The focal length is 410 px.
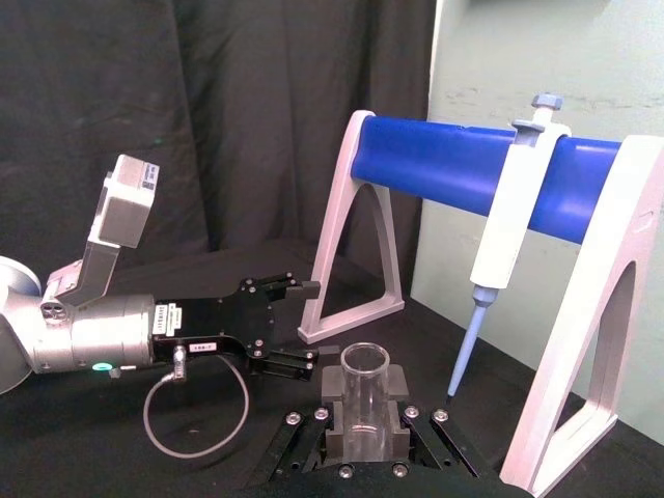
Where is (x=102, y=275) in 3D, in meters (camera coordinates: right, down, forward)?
(-0.151, 0.017, 0.268)

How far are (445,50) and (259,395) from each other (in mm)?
759

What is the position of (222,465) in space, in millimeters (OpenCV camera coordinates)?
(-94, 187, 352)

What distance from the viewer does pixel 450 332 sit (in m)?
0.550

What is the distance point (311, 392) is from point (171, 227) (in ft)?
1.484

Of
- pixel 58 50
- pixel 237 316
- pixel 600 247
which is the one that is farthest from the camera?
pixel 58 50

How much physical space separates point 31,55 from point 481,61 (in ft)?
2.407

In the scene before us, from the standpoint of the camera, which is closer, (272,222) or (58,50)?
(58,50)

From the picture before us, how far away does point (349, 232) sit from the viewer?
982mm

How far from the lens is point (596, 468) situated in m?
0.355

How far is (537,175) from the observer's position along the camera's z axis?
28.0cm

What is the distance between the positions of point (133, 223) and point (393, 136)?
273mm

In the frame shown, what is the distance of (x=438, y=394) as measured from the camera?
17.35 inches

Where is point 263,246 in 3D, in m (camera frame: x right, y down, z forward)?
(-0.137, -0.007, 0.826)

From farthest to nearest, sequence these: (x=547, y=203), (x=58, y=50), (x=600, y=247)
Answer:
(x=58, y=50) → (x=547, y=203) → (x=600, y=247)

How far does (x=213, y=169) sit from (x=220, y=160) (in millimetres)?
22

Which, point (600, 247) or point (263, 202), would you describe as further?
point (263, 202)

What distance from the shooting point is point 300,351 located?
0.344 metres

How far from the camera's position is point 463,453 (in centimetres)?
11.9

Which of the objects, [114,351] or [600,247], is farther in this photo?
[114,351]

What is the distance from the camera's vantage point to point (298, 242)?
0.856 meters

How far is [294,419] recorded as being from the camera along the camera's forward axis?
0.133 m

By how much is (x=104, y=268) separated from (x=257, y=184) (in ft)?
1.848
